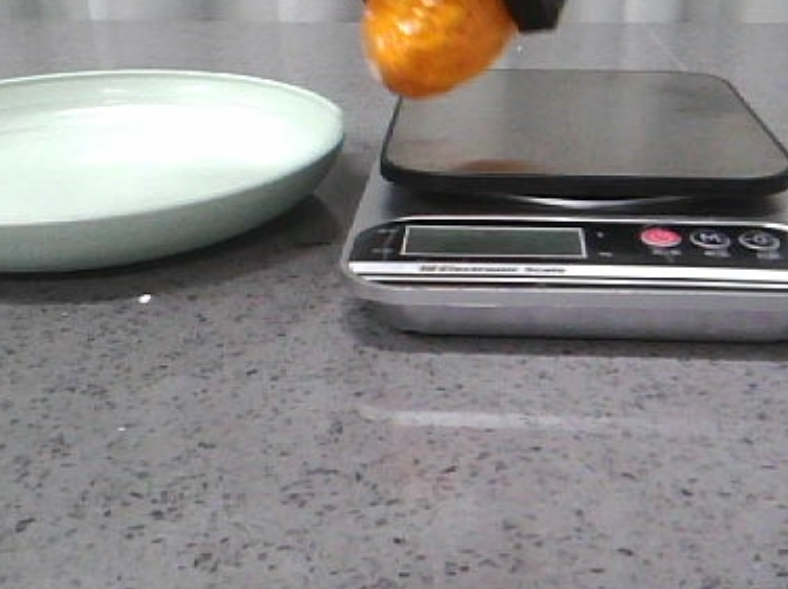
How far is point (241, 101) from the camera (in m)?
0.471
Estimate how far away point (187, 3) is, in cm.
78.8
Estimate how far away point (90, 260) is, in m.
0.313
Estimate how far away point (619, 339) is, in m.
0.287
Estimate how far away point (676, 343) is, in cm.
28.8
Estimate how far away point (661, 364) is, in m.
0.286
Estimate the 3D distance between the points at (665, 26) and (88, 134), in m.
0.454
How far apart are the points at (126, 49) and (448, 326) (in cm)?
57.5
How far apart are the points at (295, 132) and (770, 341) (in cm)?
24.1
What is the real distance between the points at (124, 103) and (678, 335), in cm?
30.6
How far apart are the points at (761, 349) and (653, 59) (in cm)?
52.0
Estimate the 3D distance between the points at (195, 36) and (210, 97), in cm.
34.9
